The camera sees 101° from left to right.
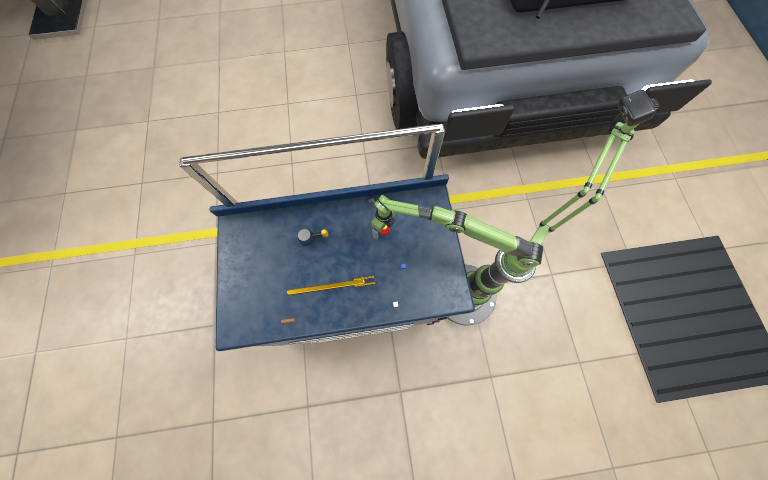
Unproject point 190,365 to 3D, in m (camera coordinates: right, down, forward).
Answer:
(-1.290, 0.836, 2.110)

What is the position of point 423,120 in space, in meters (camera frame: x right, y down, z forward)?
(0.273, -0.825, 2.186)

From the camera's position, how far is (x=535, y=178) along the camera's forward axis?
2519mm

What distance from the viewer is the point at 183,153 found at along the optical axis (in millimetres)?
2618

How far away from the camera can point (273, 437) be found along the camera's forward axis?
1975mm

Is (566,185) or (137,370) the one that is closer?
(137,370)

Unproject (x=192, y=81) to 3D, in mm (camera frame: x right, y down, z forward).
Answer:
(-1724, -1427, 2850)

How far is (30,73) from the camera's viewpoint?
289.5cm

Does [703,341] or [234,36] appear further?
[234,36]

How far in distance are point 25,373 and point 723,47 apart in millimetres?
6177

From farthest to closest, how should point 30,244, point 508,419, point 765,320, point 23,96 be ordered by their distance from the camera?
1. point 23,96
2. point 30,244
3. point 765,320
4. point 508,419

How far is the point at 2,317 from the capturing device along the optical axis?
2.22 m

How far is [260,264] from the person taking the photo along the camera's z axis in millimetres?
1435

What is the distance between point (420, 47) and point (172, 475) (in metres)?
2.96

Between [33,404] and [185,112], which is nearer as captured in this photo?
[33,404]

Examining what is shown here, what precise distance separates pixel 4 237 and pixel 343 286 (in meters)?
2.90

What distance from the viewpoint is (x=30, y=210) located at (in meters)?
2.47

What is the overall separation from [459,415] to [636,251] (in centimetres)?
173.3

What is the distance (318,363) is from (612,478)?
1914 millimetres

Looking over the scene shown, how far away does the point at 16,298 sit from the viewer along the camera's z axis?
7.408ft

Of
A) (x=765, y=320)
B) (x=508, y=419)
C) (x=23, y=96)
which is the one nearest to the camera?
(x=508, y=419)

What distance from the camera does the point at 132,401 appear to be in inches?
80.52

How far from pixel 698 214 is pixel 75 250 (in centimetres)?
470.2
